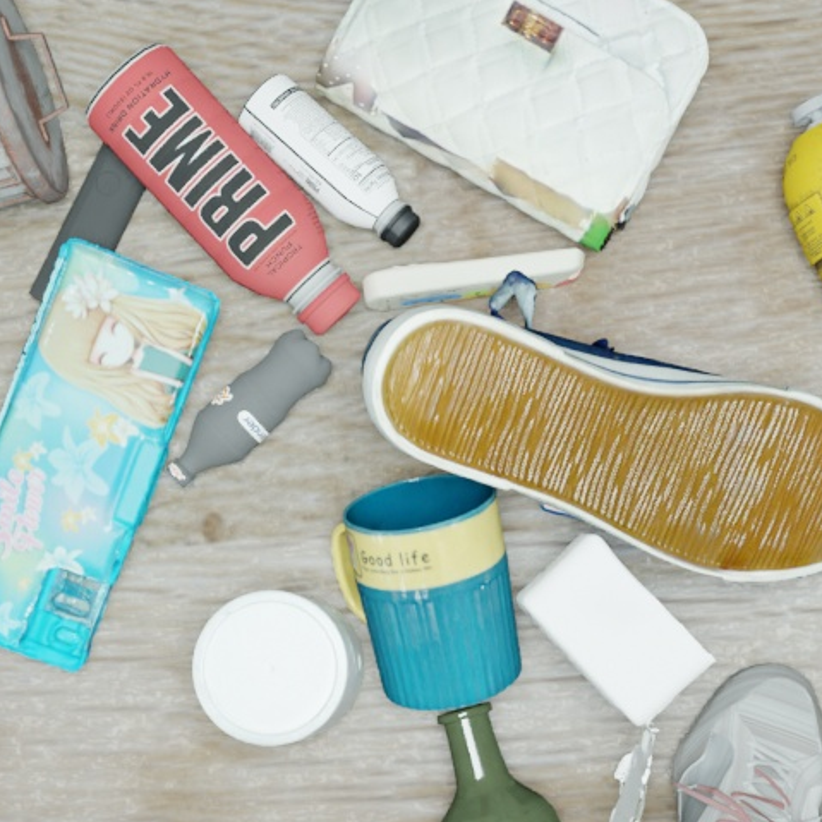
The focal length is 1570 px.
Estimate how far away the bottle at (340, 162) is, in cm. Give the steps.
Opposite edges: (253, 93), (413, 236)
Actual span parallel to the image plane: about 12.1 cm
Span in pixels = sqrt((413 - 253)^2 + (236 - 93)^2) = 215 px
Depth = focal length * actual span / span in pixels = 1570 * 12.1 / 215 = 88.4 cm
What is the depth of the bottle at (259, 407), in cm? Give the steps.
Opposite edges: (174, 479), (318, 346)
Actual span parallel to the image plane: about 11.1 cm
Span in pixels = sqrt((318 - 174)^2 + (479 - 346)^2) = 196 px
Depth = focal length * actual span / span in pixels = 1570 * 11.1 / 196 = 88.9 cm
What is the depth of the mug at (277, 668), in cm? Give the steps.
Opposite edges: (192, 668), (362, 668)
Actual span parallel to the image plane: about 9.2 cm
Span in pixels = 362 - 192 = 170 px
Depth = focal length * actual span / span in pixels = 1570 * 9.2 / 170 = 85.0 cm
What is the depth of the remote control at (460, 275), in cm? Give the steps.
Opposite edges: (361, 291), (584, 264)
Actual span parallel to the image plane: about 12.7 cm
Span in pixels = sqrt((584 - 361)^2 + (291 - 264)^2) = 225 px
Depth = focal length * actual span / span in pixels = 1570 * 12.7 / 225 = 88.6 cm
